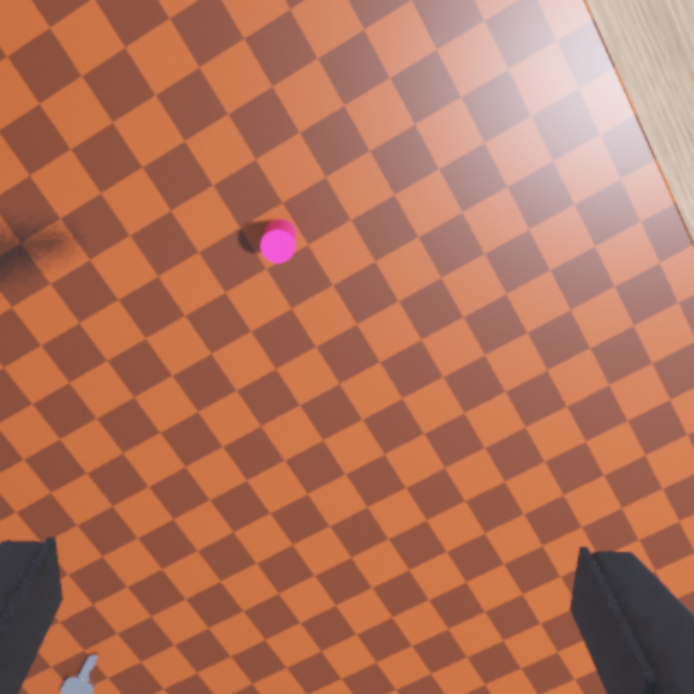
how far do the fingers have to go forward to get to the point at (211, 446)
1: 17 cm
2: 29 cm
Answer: 2
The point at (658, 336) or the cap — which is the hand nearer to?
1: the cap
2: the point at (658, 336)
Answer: 1
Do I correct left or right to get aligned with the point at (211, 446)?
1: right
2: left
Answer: 2
